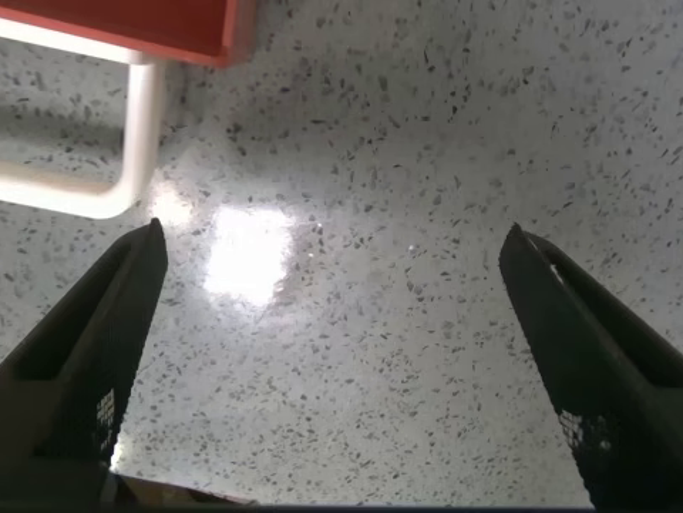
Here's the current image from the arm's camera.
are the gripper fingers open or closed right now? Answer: open, wide apart
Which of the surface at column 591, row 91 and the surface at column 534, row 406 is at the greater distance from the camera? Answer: The surface at column 534, row 406.
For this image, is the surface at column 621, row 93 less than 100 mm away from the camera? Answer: No.
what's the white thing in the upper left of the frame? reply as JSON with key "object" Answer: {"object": "white handle"}
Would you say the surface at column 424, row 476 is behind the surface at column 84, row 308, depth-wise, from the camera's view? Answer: Yes.
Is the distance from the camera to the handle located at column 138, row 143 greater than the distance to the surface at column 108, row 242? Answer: No.
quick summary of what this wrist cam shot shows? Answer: Two dark gripper fingers are spread over a shiny grey speckled surface, with part of a red object and a white handle at the upper left.
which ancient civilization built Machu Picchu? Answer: The Inca built Machu Picchu in the 15th century.
